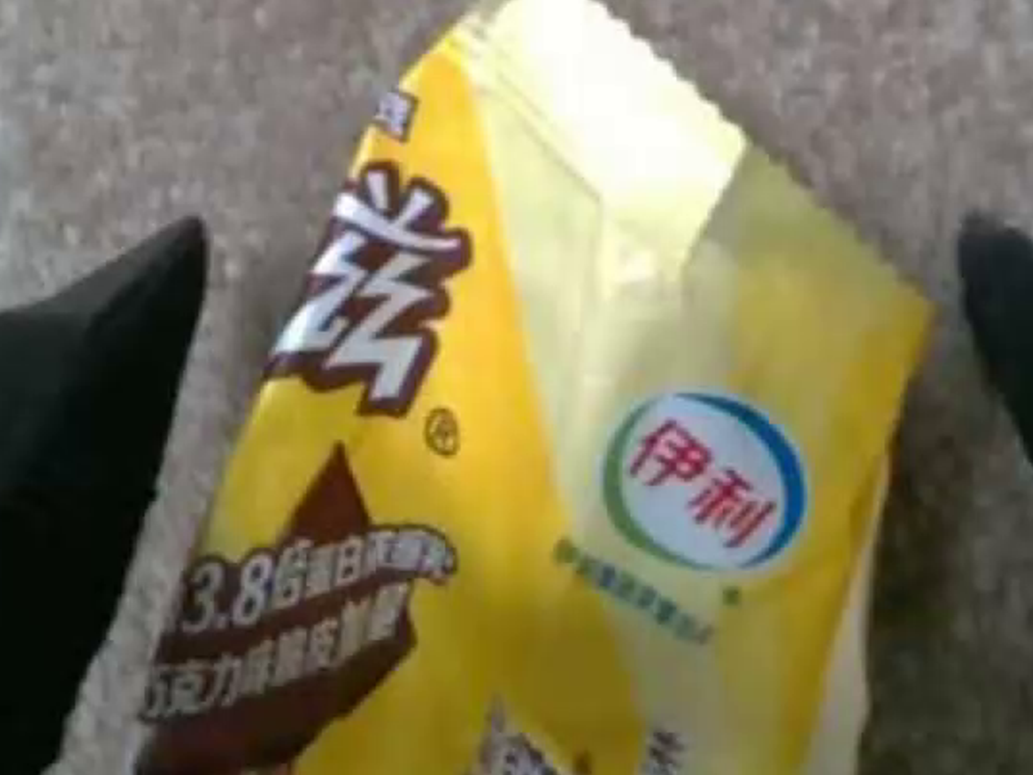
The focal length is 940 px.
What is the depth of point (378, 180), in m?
0.10
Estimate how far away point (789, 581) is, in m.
0.10
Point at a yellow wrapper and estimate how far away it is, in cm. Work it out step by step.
Position in the image: (571, 469)
Endpoints: (248, 419), (882, 503)
Apparent size = √((882 - 248)² + (503 - 419)²) = 640 px
Actual size ≈ 6.7 cm
Distance = focal length · actual size / apparent size = 940 · 6.7 / 640 = 9.8 cm
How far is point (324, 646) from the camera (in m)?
0.10
